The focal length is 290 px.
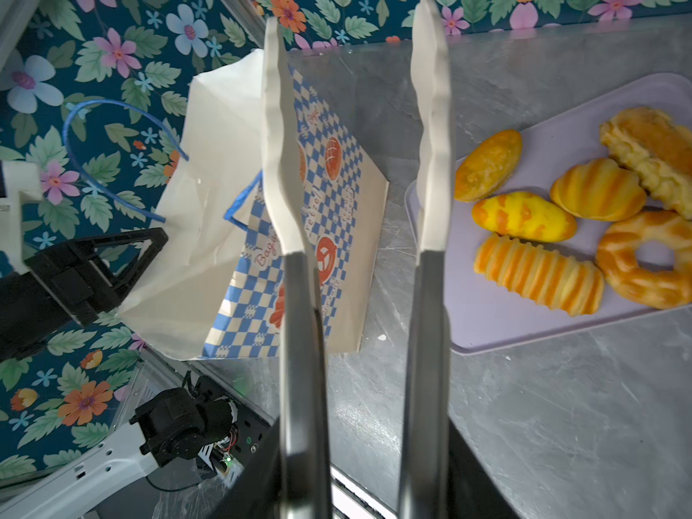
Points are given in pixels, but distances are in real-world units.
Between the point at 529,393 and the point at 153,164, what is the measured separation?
78.6 centimetres

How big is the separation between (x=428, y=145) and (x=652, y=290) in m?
0.384

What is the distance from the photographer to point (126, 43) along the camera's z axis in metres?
0.555

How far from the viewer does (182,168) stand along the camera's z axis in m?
0.341

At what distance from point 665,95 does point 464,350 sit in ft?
1.344

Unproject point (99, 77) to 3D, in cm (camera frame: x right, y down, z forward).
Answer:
(-44.2, -30.8, 54.1)

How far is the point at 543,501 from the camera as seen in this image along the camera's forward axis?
0.327 m

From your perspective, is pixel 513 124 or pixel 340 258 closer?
pixel 340 258

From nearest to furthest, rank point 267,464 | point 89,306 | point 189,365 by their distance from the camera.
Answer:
point 267,464 → point 89,306 → point 189,365

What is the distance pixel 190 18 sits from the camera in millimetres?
626

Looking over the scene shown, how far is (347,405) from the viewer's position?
461 mm

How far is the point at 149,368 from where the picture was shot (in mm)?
698

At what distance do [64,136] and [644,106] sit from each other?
0.899m

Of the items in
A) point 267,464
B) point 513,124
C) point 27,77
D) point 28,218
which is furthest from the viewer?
point 28,218

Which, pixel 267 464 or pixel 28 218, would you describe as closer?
pixel 267 464

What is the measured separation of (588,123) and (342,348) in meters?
0.458

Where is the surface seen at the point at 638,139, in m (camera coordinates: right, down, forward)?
(0.344, -0.133, 0.319)

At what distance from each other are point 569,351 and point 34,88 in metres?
0.861

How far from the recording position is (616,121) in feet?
1.111

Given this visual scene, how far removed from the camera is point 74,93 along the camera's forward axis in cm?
52.1

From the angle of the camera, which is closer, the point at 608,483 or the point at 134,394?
the point at 608,483

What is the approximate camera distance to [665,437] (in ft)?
0.954

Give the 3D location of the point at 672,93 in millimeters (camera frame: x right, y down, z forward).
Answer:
(425, -203, 347)
